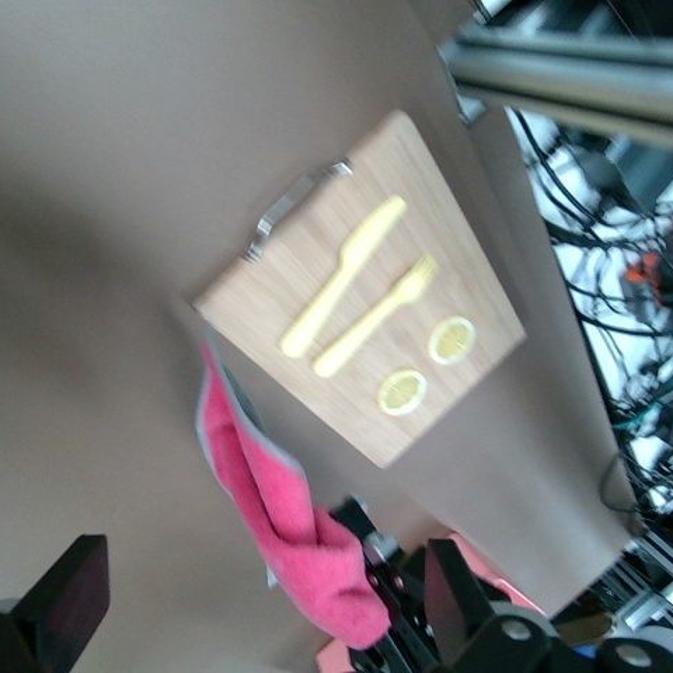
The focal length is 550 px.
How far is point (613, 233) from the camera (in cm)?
64.0
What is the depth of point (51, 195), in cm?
37.2
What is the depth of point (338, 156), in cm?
44.6
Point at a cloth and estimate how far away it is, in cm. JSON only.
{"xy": [313, 554], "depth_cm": 36.3}
